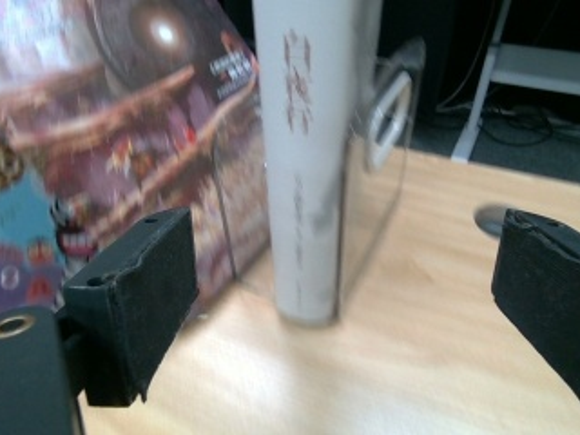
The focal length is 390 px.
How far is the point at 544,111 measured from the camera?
178.7 cm

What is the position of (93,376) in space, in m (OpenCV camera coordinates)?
(-0.033, 0.027, 0.068)

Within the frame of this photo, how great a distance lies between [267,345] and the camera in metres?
0.254

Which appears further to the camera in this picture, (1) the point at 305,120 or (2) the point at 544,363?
(2) the point at 544,363

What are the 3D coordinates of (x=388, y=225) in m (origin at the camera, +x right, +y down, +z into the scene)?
(0.085, 0.007, 0.332)

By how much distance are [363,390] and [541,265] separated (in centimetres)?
17.5

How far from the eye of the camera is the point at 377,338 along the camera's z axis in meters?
0.251

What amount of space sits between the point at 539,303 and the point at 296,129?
4.68 inches

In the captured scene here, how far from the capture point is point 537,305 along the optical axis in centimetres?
7.9

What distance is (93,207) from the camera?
0.230 meters

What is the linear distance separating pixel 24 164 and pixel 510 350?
1.081ft

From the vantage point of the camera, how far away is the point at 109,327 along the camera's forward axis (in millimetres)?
65

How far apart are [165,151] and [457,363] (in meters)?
0.227

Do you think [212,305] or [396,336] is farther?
[212,305]

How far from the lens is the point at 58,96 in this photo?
225 millimetres

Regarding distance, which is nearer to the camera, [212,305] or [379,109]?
[379,109]

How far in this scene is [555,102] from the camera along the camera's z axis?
5.733ft
